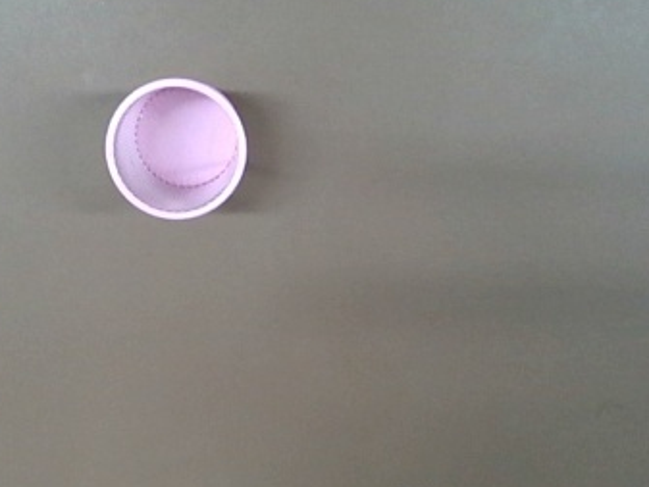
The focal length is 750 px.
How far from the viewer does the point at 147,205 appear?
1.562 ft

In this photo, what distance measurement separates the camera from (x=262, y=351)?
0.61 metres

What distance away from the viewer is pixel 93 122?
551 millimetres

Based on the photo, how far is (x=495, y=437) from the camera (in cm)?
64.8

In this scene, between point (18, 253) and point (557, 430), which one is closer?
point (18, 253)

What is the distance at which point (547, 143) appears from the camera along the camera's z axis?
0.59m

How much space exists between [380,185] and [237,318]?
154mm

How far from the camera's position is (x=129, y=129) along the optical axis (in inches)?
20.38

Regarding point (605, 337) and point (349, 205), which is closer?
point (349, 205)

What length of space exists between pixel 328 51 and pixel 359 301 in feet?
0.64

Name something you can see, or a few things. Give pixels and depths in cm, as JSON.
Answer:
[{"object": "pink cup", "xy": [176, 153], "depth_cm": 55.5}]

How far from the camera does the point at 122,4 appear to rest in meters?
0.53

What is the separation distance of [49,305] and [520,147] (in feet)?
1.28

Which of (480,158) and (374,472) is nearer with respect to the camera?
(480,158)

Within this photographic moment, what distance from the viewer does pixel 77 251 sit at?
57.2 cm

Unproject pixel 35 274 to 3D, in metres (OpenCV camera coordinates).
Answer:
(-0.231, 0.025, 0.573)

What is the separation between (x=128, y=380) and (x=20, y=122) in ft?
0.74

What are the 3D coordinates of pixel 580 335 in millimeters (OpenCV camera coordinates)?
(204, 75, 634)
